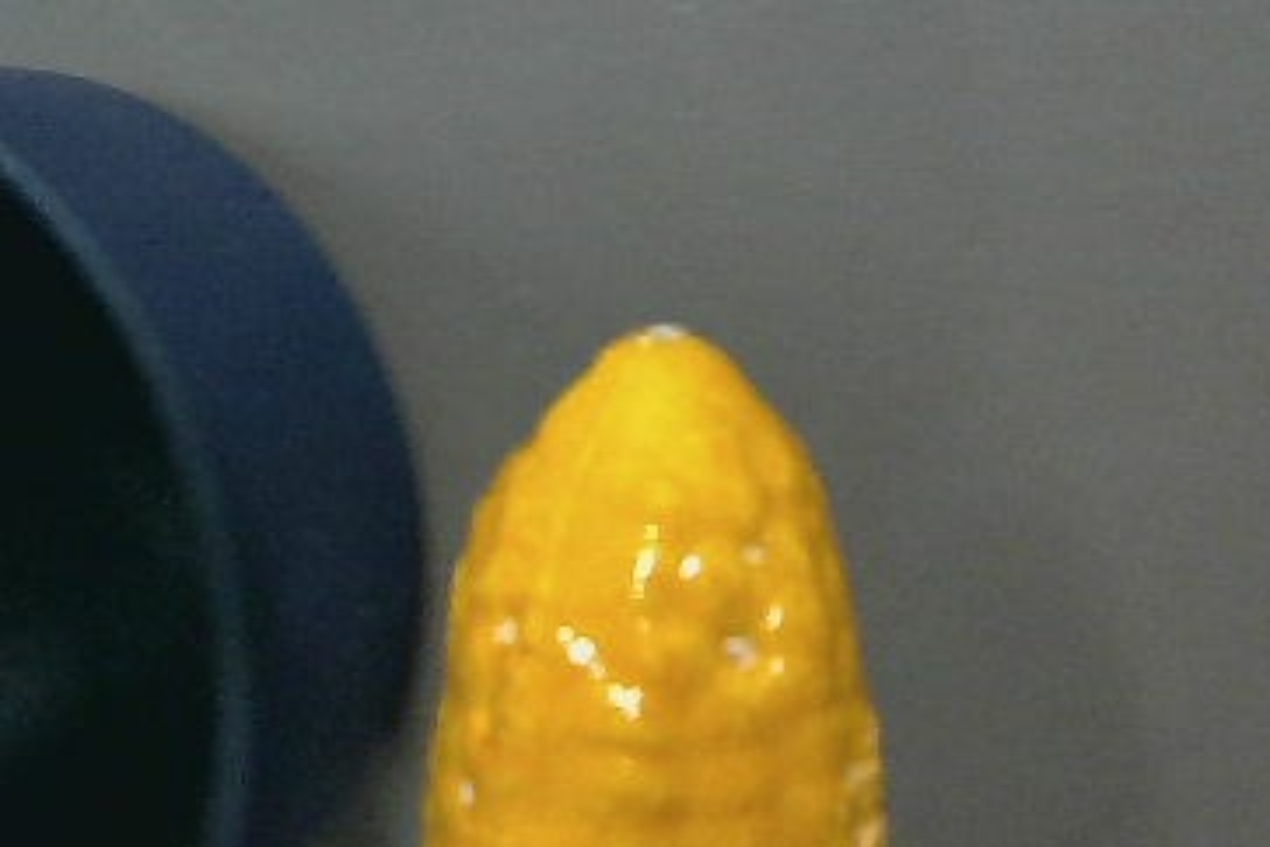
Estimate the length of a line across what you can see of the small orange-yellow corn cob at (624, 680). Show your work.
Real size ≈ 3.4 cm
Edges: (442, 680), (865, 680)
Size in pixels = 865 - 442 = 423 px
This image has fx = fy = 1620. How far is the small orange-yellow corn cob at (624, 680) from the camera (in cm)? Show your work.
Depth = focal length · real size / size in pixels = 1620 · 3.4 / 423 = 13.0 cm
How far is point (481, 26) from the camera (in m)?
0.283
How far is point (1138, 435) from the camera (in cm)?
25.4
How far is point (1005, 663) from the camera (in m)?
0.261
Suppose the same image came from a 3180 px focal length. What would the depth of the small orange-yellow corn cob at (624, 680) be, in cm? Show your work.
Depth = focal length · real size / size in pixels = 3180 · 3.4 / 423 = 25.6 cm
